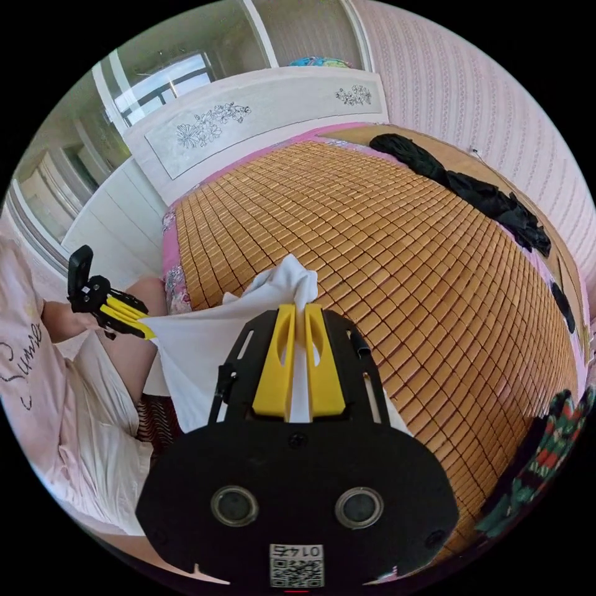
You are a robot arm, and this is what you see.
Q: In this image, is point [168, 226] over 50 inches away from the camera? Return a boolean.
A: False
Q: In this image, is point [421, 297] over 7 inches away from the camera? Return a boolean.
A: True
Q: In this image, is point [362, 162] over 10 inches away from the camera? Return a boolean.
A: True
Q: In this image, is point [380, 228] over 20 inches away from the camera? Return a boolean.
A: False
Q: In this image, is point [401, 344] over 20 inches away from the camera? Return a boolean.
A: False
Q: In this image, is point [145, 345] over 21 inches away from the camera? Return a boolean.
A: False
